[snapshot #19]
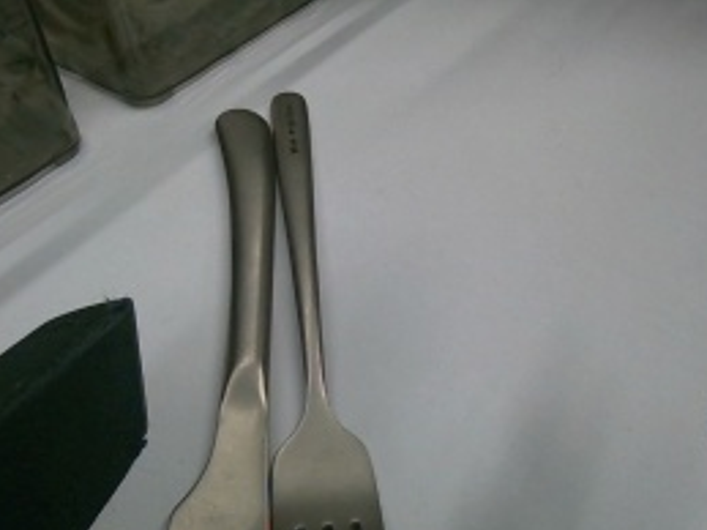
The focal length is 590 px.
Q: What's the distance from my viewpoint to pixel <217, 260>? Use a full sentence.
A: The camera's distance to pixel <217, 260> comes out to 17.5 cm.
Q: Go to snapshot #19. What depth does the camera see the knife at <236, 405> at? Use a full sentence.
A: The camera is separated from the knife at <236, 405> by 14.4 cm.
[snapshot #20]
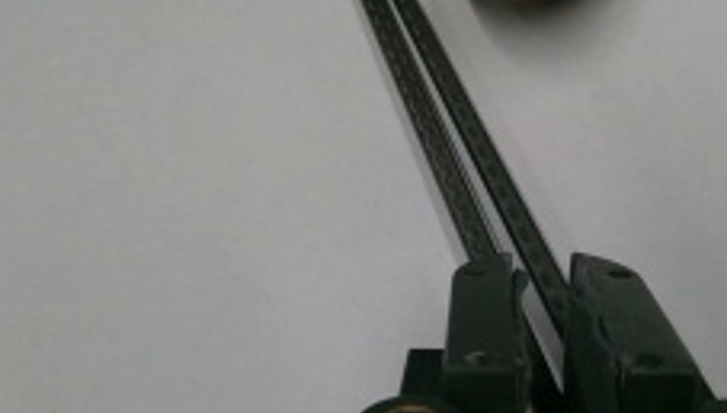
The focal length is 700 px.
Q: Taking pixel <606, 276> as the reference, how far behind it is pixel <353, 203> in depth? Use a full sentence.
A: Relative to the camera, pixel <353, 203> is deeper than pixel <606, 276> by 5.3 cm.
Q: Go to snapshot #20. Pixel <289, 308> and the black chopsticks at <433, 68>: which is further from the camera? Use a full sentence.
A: Of the pair pixel <289, 308> and the black chopsticks at <433, 68>, the one farther out is the black chopsticks at <433, 68>.
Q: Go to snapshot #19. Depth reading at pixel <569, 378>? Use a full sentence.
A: Along the camera's viewing axis, pixel <569, 378> is 15.4 cm out.
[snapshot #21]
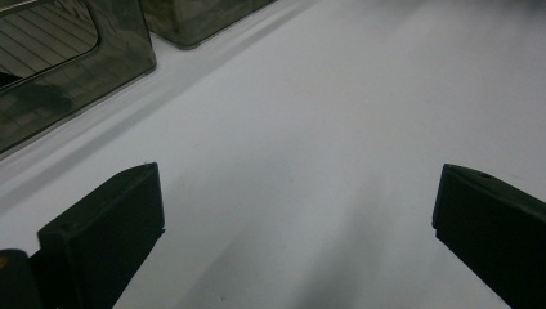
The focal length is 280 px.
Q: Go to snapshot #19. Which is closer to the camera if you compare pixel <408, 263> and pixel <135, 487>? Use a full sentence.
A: Of pixel <408, 263> and pixel <135, 487>, the camera is closer to pixel <135, 487>.
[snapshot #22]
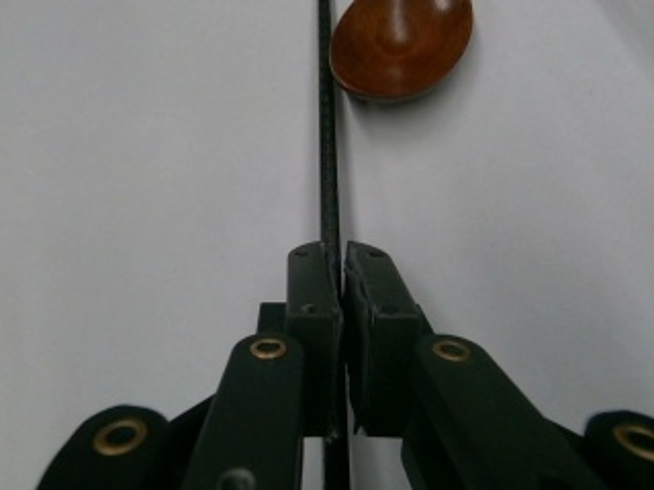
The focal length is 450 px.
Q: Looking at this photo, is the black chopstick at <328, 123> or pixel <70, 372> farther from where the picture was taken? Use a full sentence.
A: Ranking the black chopstick at <328, 123> and pixel <70, 372> by depth, the farther comes out as the black chopstick at <328, 123>.
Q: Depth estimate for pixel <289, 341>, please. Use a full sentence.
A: Pixel <289, 341> has a depth from the camera of 7.0 cm.
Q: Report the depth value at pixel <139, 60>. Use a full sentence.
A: Pixel <139, 60> is at a depth of 15.6 cm.
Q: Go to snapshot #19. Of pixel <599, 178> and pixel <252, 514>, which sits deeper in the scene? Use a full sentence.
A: Comparing how far pixel <599, 178> and pixel <252, 514> are from the camera, the farther is pixel <599, 178>.
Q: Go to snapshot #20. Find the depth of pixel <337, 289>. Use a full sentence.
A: From the look of it, pixel <337, 289> is 13.0 cm from the camera.
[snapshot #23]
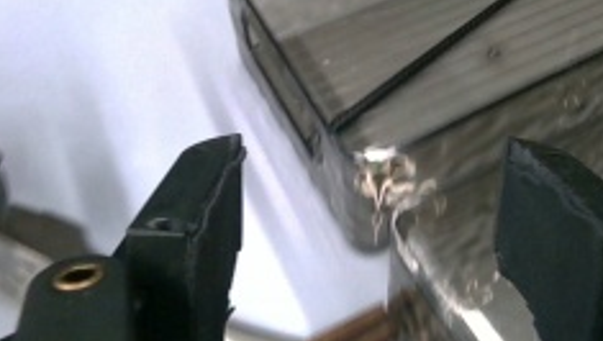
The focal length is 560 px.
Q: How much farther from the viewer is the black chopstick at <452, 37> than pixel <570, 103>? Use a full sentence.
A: The black chopstick at <452, 37> sits deeper in the scene than pixel <570, 103>, by 10.4 cm.
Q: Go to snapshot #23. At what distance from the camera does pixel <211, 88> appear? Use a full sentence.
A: Relative to the camera, pixel <211, 88> sits at a depth of 32.0 cm.
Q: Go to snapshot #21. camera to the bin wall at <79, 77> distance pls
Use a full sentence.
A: The depth of the bin wall at <79, 77> is 15.9 cm.
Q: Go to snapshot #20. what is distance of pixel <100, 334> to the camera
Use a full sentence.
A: Relative to the camera, pixel <100, 334> sits at a depth of 13.5 cm.
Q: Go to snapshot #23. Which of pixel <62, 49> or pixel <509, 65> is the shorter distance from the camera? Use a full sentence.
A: Comparing pixel <62, 49> and pixel <509, 65>, the smaller distance from the camera belongs to pixel <509, 65>.
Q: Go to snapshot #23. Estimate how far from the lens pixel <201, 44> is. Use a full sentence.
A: From the lens, pixel <201, 44> is about 34.2 cm away.
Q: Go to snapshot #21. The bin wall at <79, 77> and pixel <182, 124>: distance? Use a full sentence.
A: In the real scene, the bin wall at <79, 77> and pixel <182, 124> are separated by 6.2 cm, point to point.
